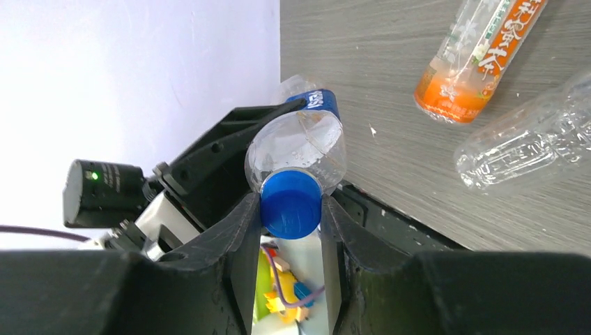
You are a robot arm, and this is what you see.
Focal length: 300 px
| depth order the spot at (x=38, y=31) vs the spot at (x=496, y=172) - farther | The spot at (x=38, y=31). |
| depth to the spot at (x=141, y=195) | 280 millimetres. |
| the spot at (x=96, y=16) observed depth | 562 millimetres. |
